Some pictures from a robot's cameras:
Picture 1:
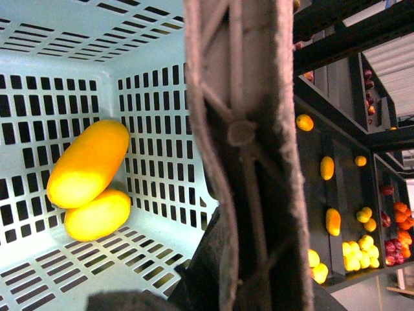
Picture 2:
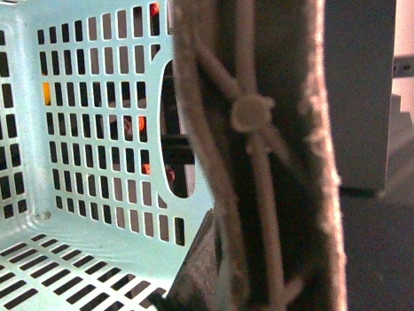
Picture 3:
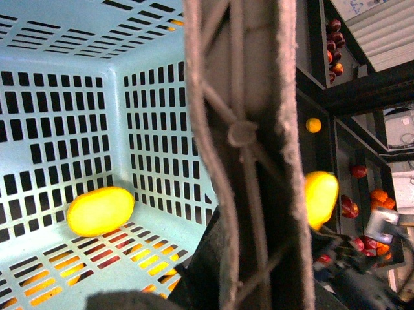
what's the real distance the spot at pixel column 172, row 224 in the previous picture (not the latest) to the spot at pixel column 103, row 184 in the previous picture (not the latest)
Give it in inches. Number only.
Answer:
3.3
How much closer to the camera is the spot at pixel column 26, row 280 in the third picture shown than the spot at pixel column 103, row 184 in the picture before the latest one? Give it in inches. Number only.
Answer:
3.2
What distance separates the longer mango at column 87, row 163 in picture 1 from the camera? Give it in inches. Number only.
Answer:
10.5
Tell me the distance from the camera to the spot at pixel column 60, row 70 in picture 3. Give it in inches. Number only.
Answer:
11.4
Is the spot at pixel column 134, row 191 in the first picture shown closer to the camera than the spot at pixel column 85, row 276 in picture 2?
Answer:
No
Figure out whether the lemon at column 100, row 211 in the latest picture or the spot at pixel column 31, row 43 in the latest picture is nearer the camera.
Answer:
spot at pixel column 31, row 43 in the latest picture
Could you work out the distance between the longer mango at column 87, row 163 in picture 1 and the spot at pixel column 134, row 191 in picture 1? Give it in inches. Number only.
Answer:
3.7
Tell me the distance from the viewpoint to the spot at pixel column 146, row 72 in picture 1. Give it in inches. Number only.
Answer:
11.3
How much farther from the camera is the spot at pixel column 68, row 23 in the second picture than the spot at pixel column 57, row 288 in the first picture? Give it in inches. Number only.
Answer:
2.3
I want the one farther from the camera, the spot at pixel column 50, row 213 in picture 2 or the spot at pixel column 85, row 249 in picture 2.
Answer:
spot at pixel column 50, row 213 in picture 2
